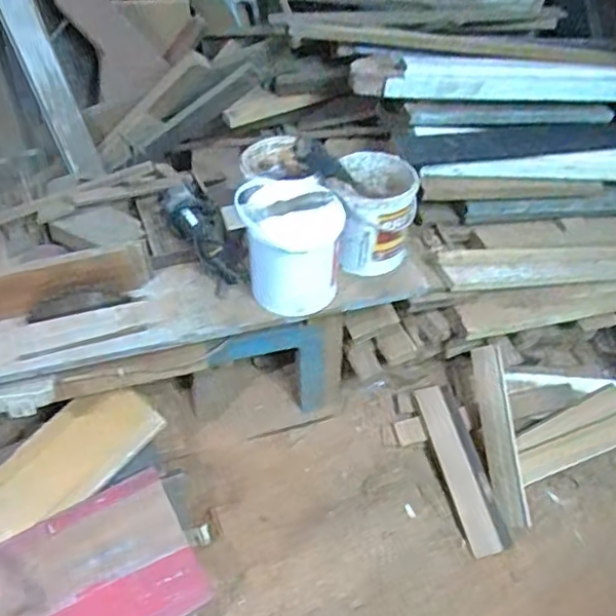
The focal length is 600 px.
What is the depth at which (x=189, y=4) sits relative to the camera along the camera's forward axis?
1743 millimetres

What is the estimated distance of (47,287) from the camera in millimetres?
1137

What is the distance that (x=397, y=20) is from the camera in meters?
1.581

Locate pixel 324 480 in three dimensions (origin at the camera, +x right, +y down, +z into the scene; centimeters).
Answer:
(4.3, 44.3, 153.4)

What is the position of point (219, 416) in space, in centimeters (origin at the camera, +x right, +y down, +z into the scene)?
(-22.7, 27.7, 153.3)

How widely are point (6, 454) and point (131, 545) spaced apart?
13.45 inches

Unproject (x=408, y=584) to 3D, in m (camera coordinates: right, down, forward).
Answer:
(0.236, 0.653, 1.413)

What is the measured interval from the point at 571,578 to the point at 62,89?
5.719 feet

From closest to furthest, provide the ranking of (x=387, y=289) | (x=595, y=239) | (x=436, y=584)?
(x=387, y=289)
(x=436, y=584)
(x=595, y=239)

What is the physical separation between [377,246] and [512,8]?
83.3cm

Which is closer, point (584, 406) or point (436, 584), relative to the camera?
point (436, 584)

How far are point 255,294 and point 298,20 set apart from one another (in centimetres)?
74.7

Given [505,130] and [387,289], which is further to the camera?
[505,130]

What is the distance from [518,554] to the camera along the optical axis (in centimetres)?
146.7

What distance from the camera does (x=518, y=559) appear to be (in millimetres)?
1461

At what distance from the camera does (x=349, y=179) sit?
48.31 inches

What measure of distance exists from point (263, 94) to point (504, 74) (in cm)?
61.1

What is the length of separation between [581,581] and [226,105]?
1.484m

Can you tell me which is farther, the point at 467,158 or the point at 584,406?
the point at 584,406

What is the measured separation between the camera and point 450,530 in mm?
1495

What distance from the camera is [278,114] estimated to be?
1649 mm

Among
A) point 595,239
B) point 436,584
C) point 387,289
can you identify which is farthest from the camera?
point 595,239

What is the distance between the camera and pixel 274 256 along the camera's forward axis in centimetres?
110.9
